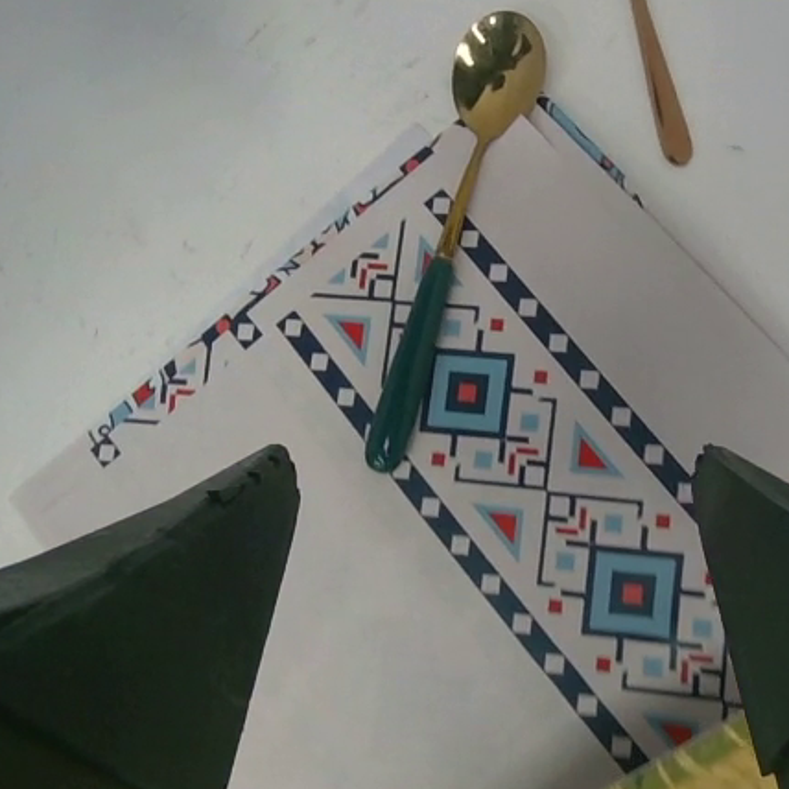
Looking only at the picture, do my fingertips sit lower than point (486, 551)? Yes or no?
No.
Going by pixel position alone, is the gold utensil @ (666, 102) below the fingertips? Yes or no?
No.
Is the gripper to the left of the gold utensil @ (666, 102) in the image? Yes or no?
Yes.
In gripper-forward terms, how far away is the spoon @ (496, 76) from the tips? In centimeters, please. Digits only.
18.3
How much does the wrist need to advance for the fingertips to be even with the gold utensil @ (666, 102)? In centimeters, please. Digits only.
18.2
